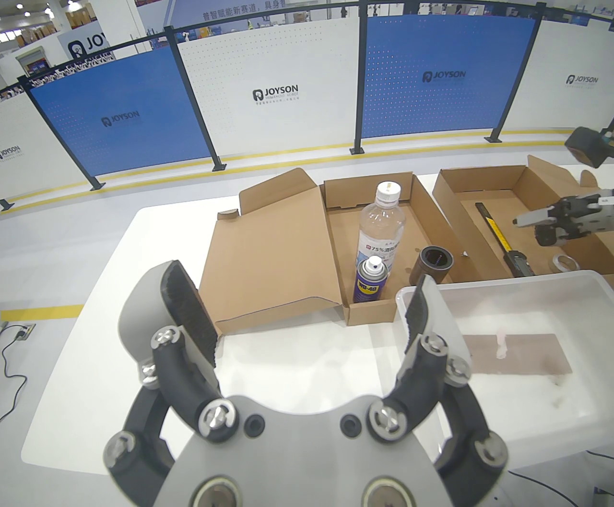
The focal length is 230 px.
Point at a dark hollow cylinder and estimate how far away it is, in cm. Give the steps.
Pixel: (430, 267)
Opposite edges: (416, 261), (445, 275)
Apparent size = sqrt((445 - 416)^2 + (275 - 261)^2) = 32 px
Real size: about 4.7 cm
Distance from the camera = focal length * real size / apparent size = 230 * 4.7 / 32 = 33.8 cm
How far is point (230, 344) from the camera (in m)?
0.38
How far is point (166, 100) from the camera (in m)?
1.99
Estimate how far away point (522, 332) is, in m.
0.34
